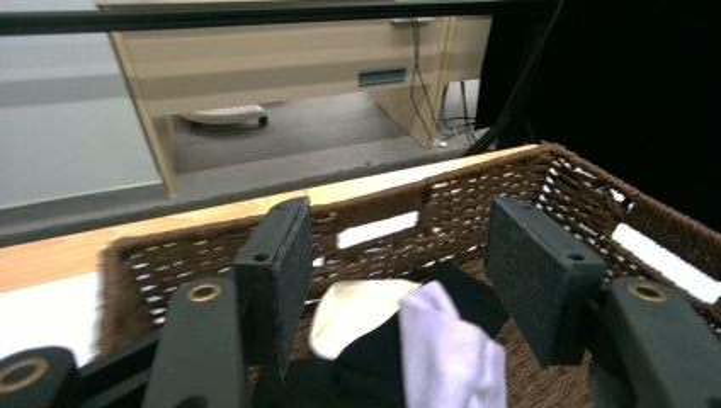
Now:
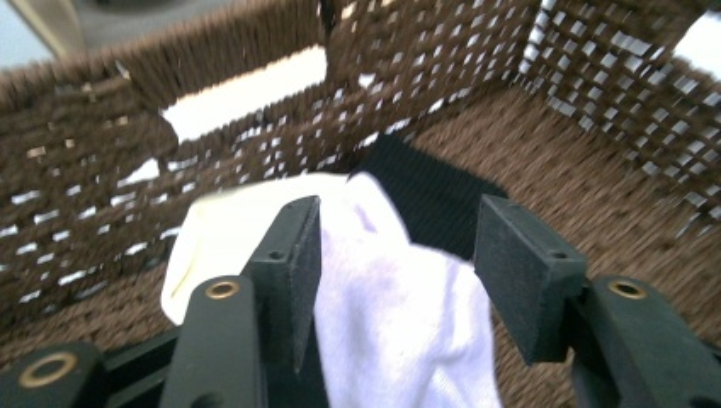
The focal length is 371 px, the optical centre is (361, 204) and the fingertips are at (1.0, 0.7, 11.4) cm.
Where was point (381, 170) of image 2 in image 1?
[442, 281]
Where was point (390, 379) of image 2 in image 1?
[448, 392]
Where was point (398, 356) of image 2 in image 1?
[454, 379]
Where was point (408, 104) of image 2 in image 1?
[457, 245]
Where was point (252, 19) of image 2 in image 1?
[392, 196]
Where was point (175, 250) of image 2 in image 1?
[319, 311]
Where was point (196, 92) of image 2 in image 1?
[356, 226]
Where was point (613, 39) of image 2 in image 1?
[579, 225]
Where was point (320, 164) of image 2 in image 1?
[399, 274]
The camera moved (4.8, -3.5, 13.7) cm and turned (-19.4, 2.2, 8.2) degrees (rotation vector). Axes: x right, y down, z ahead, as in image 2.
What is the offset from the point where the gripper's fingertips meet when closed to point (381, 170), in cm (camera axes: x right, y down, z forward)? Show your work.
Same point in image 1: (442, 281)
Lens distortion: small
With the camera's turn undone = (442, 281) rotated by (19.4, -2.2, -8.2) degrees = (428, 143)
Shift in x = 428 - 381 = 47 px
Pixels from centre = 428 - 361 = 67 px
Depth = (focal length * move right - pixels from centre * move ahead) / shift = (371 * 4.8 - 67 * 13.7) / 47 = (1780.8 - 917.9) / 47 = 862.9 / 47 = 18.4 cm
Right of the camera = (x - centre x) * depth / focal length = (381 - 361) * 18.4 / 371 = 1.0 cm
Down from the camera = (y - centre y) * depth / focal length = (170 - 204) * 18.4 / 371 = -1.7 cm
From the fingertips = (right, down, depth) - fingertips = (1.0, -1.7, 18.4) - (1.0, 0.7, 11.4) = (0.0, -2.4, 7.0) cm
Between the fingers? no
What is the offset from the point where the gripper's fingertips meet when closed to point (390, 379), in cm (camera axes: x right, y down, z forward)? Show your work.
Same point in image 1: (448, 392)
Lens distortion: small
With the camera's turn undone = (448, 392) rotated by (19.4, -2.2, -8.2) degrees = (440, 241)
Shift in y = 241 - 379 = -138 px
Pixels from centre = 241 - 204 = 37 px
Depth = (focal length * move down - pixels from centre * move ahead) / shift = (371 * (-3.5) - 37 * 13.7) / (-138) = (-1298.5 - 506.9) / (-138) = -1805.4 / (-138) = 13.1 cm
Right of the camera = (x - centre x) * depth / focal length = (390 - 361) * 13.1 / 371 = 1.0 cm
Down from the camera = (y - centre y) * depth / focal length = (379 - 204) * 13.1 / 371 = 6.2 cm
From the fingertips = (right, down, depth) - fingertips = (1.0, 6.2, 13.1) - (1.0, 0.7, 11.4) = (0.0, 5.5, 1.7) cm
Between the fingers? no
